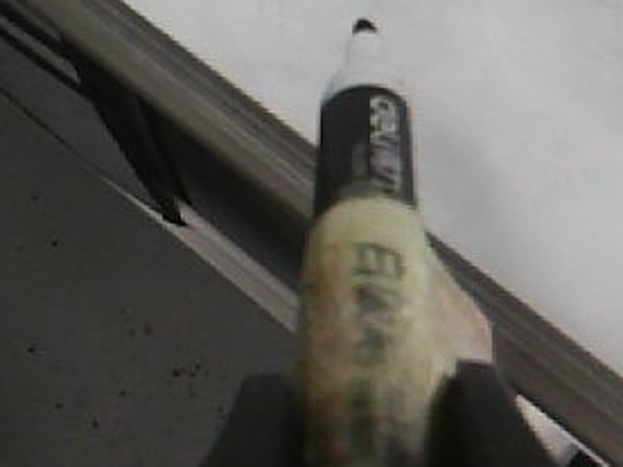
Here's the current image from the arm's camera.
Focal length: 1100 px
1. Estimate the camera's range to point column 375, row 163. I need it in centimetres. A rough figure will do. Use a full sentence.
Seen from the camera, point column 375, row 163 lies at a depth of 15 centimetres.
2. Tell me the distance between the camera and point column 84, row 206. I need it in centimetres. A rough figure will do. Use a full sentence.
Point column 84, row 206 is at a depth of 126 centimetres.
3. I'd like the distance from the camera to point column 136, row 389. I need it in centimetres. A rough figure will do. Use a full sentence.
The photo places point column 136, row 389 at a depth of 118 centimetres.
